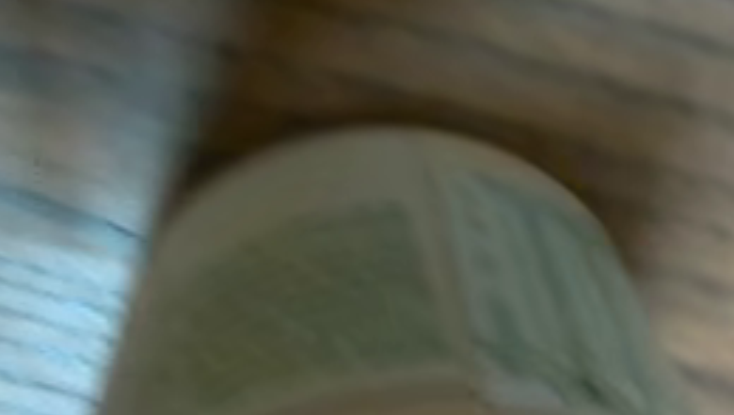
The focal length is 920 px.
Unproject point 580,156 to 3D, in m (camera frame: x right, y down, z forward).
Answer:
(0.026, -0.006, 0.114)

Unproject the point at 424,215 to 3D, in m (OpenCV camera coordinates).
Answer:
(0.006, 0.001, 0.096)

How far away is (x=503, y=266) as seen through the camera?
0.093m

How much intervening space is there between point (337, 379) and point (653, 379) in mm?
36

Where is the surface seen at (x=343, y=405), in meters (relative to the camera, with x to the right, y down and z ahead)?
(-0.002, 0.017, 0.076)

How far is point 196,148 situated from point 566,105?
0.044 metres

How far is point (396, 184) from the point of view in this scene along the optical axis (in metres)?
0.101

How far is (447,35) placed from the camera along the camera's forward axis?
0.105 meters

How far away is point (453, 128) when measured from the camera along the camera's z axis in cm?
11.1

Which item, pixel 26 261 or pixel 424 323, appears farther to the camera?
pixel 26 261

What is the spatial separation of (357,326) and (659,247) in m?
0.055

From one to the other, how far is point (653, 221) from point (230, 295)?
0.189 feet

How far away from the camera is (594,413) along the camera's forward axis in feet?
0.261

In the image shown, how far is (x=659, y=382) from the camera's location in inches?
3.66

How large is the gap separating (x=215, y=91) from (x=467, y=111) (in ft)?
0.096

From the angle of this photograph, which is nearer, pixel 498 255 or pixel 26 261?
pixel 498 255

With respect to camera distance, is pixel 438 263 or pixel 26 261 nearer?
pixel 438 263

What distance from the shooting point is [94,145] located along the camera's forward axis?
111mm

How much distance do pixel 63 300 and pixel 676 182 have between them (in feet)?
0.266

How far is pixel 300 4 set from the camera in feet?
0.338

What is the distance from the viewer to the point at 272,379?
0.263ft
